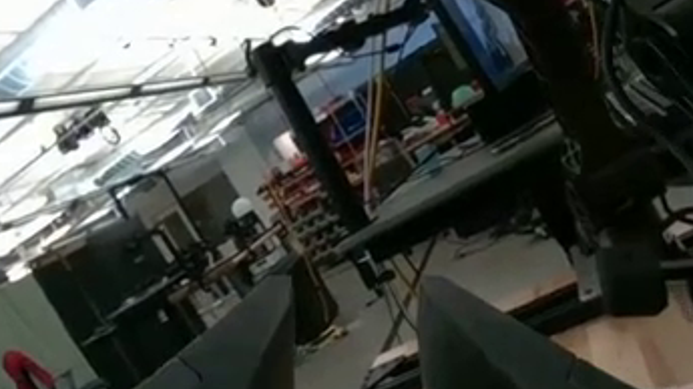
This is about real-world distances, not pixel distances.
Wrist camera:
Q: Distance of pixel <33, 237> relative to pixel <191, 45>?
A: Around 2.00 metres.
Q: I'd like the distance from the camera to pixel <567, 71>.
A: Depth: 0.59 metres.
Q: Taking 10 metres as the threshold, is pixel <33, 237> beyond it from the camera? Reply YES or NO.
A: NO
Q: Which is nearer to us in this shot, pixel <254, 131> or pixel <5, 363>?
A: Pixel <5, 363> is closest.
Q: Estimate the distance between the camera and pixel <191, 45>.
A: 5.16 metres, roughly.
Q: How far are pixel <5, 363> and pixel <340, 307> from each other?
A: Around 2.31 metres.
